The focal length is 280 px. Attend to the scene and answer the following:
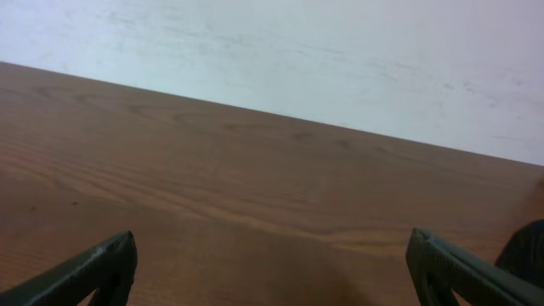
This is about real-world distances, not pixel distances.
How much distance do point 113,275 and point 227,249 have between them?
220mm

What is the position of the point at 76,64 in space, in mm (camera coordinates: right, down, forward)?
(-442, -201, 627)

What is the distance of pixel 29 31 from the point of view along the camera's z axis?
607 millimetres

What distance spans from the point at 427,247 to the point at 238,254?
9.22 inches

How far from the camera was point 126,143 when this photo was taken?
1.406 ft

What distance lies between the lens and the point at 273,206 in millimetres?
360

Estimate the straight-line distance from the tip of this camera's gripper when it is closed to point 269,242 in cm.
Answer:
22.3

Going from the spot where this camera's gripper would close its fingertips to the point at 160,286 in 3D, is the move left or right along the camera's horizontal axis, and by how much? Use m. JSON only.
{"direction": "left", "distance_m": 0.099}

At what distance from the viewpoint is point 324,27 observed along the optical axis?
52.0cm

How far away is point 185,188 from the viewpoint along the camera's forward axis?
1.193 ft

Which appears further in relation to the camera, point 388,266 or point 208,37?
point 208,37

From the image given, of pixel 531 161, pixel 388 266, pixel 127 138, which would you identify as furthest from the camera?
pixel 531 161

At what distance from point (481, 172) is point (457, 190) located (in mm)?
119

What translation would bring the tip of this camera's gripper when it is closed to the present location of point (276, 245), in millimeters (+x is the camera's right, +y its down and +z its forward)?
(8, 69, 212)

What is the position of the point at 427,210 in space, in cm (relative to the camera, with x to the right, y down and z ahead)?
(23.0, 8.6, 40.0)

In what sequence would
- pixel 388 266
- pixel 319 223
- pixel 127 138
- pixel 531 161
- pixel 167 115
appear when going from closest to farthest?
pixel 388 266, pixel 319 223, pixel 127 138, pixel 167 115, pixel 531 161

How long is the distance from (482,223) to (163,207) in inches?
17.29

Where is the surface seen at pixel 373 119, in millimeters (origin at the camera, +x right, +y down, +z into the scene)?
(223, -70, 591)

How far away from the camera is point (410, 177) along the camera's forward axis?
1.547 feet

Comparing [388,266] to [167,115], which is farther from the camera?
[167,115]

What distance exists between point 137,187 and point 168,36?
360 mm

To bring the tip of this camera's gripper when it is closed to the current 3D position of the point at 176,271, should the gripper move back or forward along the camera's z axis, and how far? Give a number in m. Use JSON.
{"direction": "forward", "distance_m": 0.167}

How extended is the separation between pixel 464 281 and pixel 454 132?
620 millimetres

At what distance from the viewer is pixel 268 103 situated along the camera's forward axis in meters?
0.605

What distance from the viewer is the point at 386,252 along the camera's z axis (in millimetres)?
322

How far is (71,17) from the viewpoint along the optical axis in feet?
1.894

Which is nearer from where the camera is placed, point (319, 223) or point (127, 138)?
point (319, 223)
